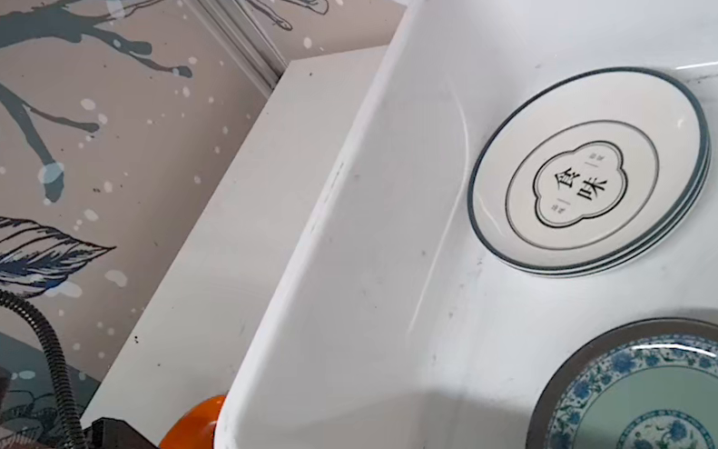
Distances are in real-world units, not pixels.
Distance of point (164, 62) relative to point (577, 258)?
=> 0.622 m
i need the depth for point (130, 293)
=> 0.821 m
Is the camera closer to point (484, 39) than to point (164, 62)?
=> Yes
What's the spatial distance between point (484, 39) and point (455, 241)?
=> 0.160 m
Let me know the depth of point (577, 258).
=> 0.416 m
